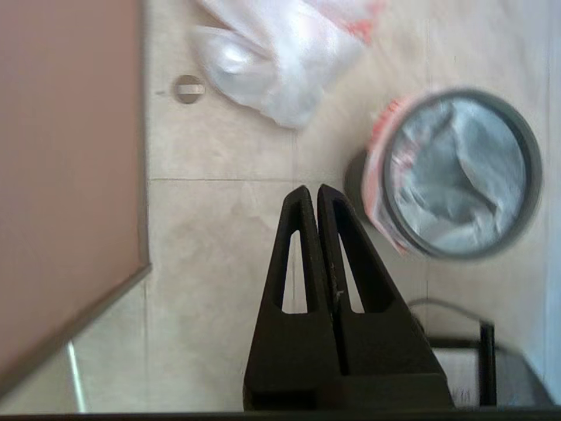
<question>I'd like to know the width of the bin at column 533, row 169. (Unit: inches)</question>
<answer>Something like 10.6 inches.</answer>
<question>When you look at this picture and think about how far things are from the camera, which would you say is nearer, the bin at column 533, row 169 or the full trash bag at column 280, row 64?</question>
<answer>The bin, it seems.</answer>
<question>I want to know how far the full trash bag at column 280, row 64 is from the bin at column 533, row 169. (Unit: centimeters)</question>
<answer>approx 43.3 centimeters</answer>
